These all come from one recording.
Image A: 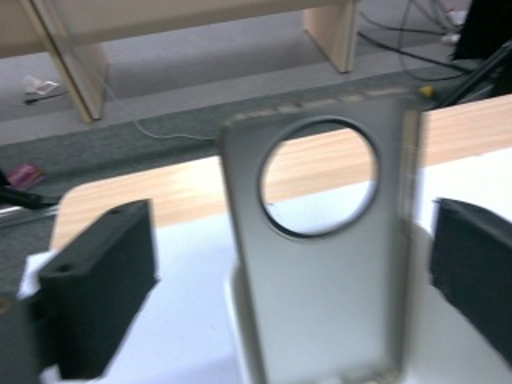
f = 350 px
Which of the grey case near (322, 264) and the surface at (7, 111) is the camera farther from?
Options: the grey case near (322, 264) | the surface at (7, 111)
the surface at (7, 111)
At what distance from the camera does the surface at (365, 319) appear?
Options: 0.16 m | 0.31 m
0.16 m
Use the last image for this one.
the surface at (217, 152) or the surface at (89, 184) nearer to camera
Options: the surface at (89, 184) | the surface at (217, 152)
the surface at (89, 184)
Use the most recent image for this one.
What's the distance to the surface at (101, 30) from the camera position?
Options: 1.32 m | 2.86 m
1.32 m
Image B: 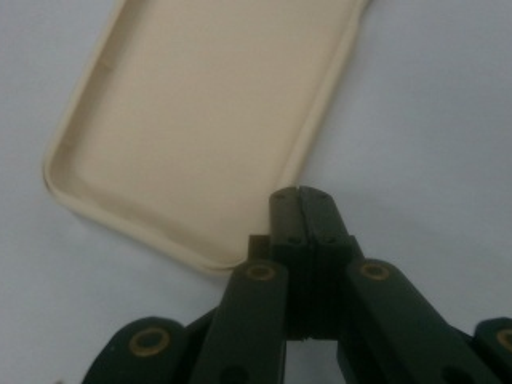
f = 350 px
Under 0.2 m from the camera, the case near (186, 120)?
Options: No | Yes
Yes
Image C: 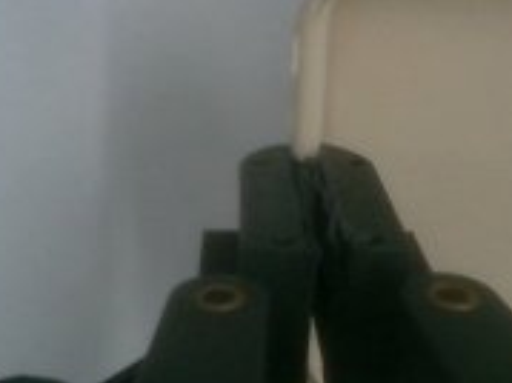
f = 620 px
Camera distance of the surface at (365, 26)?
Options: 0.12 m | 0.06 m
0.12 m
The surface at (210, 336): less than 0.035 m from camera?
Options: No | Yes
No
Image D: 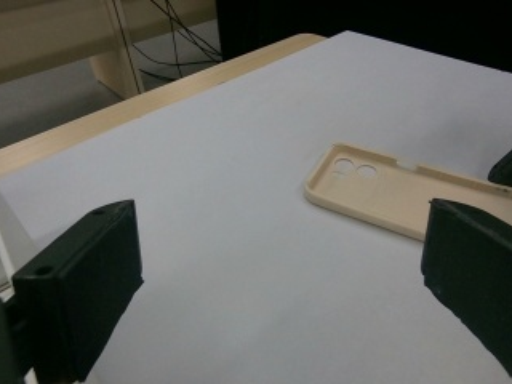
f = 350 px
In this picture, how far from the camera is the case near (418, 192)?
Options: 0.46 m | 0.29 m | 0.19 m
0.29 m
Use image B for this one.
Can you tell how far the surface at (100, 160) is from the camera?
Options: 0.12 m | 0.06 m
0.12 m
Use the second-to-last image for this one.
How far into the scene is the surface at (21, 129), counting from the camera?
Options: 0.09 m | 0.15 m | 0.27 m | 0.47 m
0.15 m
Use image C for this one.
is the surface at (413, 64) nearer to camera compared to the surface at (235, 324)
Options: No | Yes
No
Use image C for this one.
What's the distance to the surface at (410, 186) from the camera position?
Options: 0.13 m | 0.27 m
0.13 m
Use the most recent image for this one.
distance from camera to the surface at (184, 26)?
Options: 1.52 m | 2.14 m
1.52 m
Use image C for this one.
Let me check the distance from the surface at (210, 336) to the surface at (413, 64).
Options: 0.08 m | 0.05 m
0.08 m
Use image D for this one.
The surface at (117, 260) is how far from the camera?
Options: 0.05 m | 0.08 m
0.08 m
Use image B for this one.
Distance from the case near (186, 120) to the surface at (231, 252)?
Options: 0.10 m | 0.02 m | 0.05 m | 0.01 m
0.05 m
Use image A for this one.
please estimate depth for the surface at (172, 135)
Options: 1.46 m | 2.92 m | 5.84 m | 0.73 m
1.46 m
